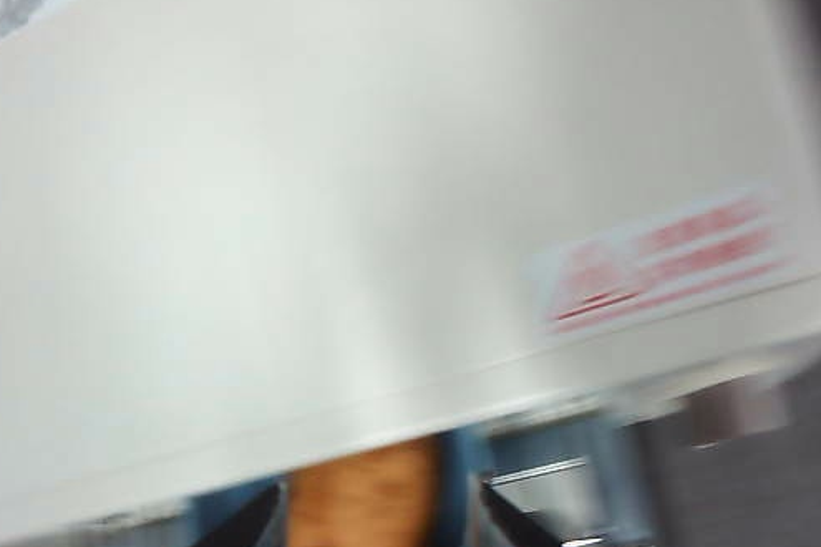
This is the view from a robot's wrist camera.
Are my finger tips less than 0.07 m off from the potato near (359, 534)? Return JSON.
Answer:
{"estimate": false}
